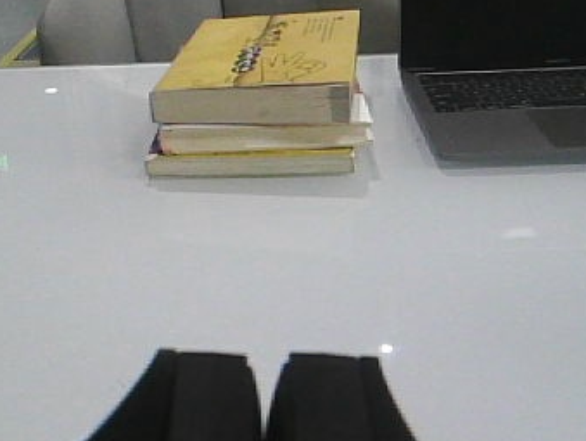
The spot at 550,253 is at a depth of five hundred eight millimetres.
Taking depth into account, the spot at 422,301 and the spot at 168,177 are two hundred thirty-nine millimetres apart.
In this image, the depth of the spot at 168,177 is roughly six hundred twenty-one millimetres.
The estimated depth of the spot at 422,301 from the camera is four hundred sixty-four millimetres.
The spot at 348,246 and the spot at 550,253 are one hundred nineteen millimetres apart.
